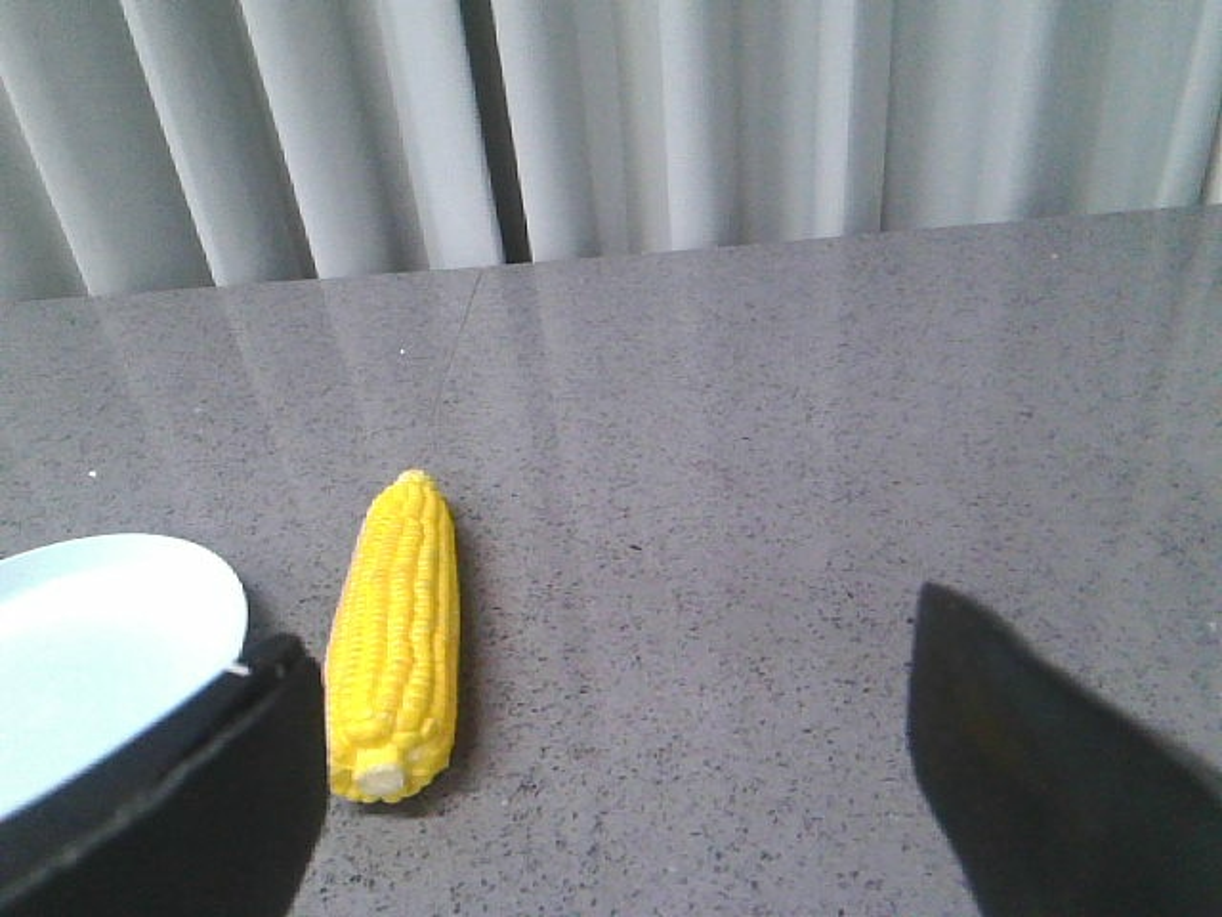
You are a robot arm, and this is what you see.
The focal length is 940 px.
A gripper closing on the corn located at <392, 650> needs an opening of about 5 centimetres.
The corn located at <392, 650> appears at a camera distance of 34 centimetres.
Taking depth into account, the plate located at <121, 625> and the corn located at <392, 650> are 17 centimetres apart.
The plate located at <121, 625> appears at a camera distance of 43 centimetres.
